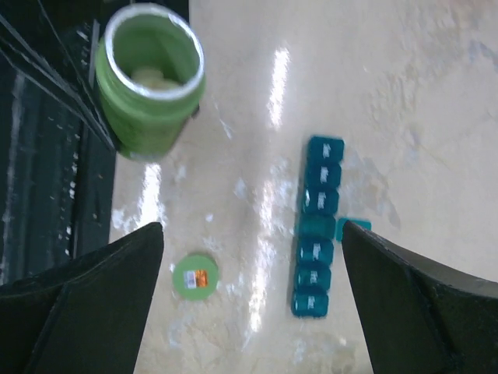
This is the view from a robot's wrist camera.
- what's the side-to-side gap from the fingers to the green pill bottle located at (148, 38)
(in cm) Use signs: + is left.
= 4.9
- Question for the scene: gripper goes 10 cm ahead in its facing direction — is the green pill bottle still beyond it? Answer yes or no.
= No.
